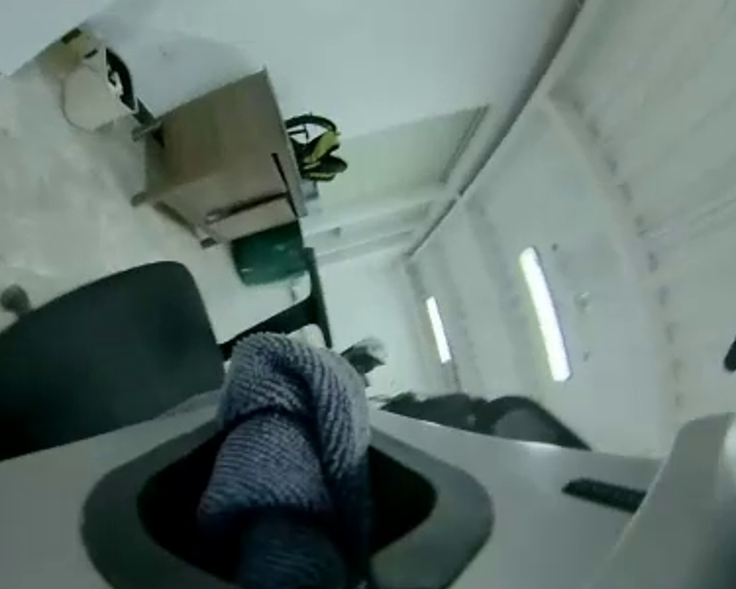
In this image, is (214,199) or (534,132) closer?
(214,199)

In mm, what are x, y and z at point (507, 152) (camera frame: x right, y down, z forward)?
(1522, -1423, 2928)

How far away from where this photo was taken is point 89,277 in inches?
26.81

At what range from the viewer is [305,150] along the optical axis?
1.405 m

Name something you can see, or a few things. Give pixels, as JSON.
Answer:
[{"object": "cloth", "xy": [283, 440]}]

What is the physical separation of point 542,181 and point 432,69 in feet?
5.393

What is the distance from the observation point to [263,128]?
105.9 centimetres

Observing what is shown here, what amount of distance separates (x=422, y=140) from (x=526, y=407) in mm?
2693

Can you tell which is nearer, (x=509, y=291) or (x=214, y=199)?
(x=214, y=199)

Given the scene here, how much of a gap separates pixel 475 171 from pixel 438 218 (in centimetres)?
125.8

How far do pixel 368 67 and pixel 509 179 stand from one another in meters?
2.246

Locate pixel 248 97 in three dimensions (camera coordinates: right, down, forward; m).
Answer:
(-0.493, -0.894, 1.078)

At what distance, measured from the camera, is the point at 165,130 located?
1050mm

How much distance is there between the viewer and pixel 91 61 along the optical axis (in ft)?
1.787

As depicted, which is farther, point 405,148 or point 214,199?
point 405,148

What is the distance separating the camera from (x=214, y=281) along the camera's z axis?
1.889m

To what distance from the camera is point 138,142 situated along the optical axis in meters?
1.085

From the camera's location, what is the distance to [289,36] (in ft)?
3.471
